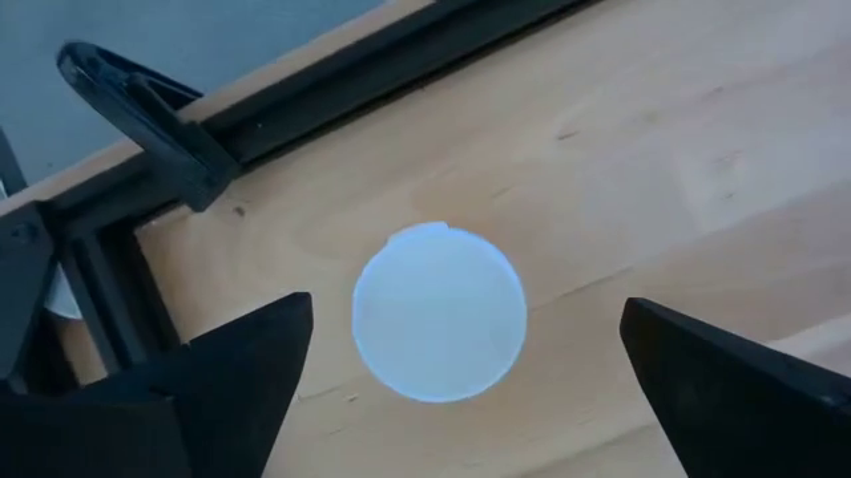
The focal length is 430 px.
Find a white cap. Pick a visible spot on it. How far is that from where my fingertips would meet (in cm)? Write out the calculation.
Where the fingertips would meet: at (469, 317), depth ≈ 11.0 cm
White cap: at (439, 304), depth ≈ 10.8 cm
Ahead = object depth - fingertip depth = 10.8 - 11.0 = -0.2 cm
Right of the fingertips ≈ -0.8 cm
Down from the fingertips ≈ -0.4 cm
Distance = √(ahead² + right² + down²) = √((-0.2)² + (-0.8)² + (-0.4)²) = 0.9 cm
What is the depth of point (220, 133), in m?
0.16
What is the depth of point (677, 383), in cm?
8.6
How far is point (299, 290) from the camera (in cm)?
18.2
